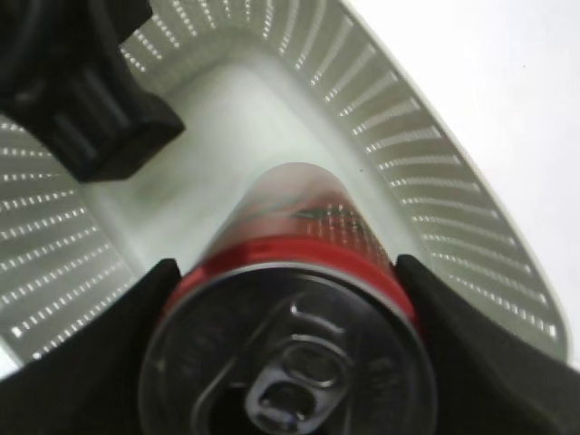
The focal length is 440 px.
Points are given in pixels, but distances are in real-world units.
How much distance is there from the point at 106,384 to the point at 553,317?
20.5 centimetres

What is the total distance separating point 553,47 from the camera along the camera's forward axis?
0.275 m

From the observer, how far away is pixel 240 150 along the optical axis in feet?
0.886

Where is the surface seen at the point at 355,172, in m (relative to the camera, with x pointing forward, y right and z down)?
(0.274, 0.039, -0.017)

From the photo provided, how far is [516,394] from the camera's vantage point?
0.208 ft

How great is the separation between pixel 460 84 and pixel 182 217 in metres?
0.188

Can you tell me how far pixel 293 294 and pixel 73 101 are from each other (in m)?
0.048

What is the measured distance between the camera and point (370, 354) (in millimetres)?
81

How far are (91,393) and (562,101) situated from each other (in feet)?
1.015

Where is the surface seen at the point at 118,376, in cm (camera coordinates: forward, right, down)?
(7.4, -2.9, 2.9)

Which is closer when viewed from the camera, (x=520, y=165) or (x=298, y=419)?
(x=298, y=419)

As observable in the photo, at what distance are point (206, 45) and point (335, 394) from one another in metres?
0.207

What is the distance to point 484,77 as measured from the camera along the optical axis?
0.276 metres

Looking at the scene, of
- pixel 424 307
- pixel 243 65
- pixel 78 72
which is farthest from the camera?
pixel 243 65

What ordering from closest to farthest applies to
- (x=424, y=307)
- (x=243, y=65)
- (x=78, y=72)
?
(x=78, y=72)
(x=424, y=307)
(x=243, y=65)

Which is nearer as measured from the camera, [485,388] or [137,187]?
[485,388]

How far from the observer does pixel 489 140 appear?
28.1 cm

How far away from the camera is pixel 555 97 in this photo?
0.282 m

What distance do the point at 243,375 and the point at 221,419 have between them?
10 mm

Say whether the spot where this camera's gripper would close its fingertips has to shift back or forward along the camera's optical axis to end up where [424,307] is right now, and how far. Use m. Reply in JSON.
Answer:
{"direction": "back", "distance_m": 0.025}

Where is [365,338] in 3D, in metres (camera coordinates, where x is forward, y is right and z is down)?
(0.081, 0.013, 0.025)

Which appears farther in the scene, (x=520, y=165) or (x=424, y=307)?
(x=520, y=165)

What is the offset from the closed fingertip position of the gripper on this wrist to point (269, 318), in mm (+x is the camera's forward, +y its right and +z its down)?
(-41, -3, -4)

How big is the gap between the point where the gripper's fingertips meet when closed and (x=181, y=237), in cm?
16.2

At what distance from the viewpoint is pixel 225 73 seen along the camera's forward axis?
26.0 centimetres

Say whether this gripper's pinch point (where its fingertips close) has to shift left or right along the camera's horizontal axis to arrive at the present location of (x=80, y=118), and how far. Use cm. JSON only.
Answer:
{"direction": "left", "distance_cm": 3.3}

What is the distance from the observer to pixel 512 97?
0.279 metres
